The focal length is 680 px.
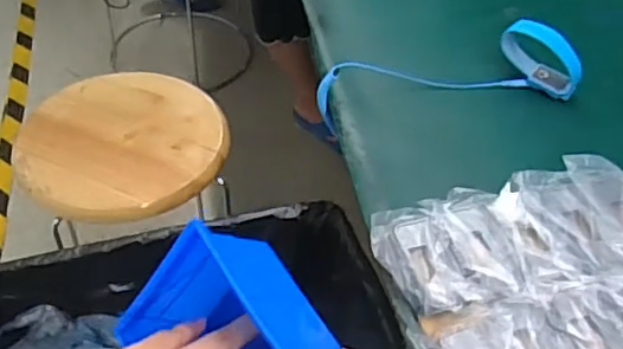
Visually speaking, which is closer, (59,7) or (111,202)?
(111,202)

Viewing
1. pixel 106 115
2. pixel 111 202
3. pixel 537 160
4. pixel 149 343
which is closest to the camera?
pixel 149 343

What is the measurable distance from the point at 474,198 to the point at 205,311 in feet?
0.70

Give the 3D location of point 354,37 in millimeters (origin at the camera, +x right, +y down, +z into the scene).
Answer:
(43, -136, 680)

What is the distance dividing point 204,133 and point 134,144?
100mm

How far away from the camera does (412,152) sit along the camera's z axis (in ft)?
2.01

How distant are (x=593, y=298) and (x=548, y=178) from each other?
106 millimetres

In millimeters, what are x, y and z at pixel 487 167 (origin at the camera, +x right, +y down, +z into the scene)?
(155, -6, 605)

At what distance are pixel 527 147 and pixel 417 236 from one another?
0.593 feet

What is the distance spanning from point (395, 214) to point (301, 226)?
8.23 inches

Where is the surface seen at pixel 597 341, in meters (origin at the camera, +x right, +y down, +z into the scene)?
(0.178, 0.104, 0.427)

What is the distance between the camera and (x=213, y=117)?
39.60 inches

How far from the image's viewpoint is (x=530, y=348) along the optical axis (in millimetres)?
420

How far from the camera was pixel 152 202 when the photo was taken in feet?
2.95

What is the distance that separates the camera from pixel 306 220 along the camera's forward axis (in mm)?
694

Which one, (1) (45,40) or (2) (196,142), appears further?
(1) (45,40)

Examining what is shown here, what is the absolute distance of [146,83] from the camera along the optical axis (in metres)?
1.02

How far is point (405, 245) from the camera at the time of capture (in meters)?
0.48

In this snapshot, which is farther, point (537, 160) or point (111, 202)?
point (111, 202)

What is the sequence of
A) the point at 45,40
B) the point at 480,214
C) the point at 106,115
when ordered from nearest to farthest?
the point at 480,214, the point at 106,115, the point at 45,40

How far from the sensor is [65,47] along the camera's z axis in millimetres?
1806

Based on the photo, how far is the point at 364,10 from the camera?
0.71 m

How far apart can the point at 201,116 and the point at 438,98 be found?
1.525 feet
